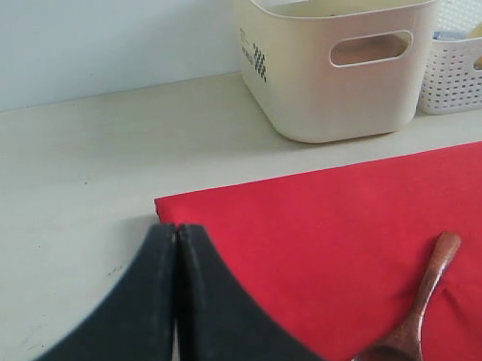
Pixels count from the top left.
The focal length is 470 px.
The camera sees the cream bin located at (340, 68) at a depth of 45.5 cm.
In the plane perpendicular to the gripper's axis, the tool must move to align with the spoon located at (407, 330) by 14.1 cm right and 14.6 cm down.
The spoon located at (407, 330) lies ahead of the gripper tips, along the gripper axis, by 13.1 cm.
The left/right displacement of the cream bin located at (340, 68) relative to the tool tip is 15.7 cm right.
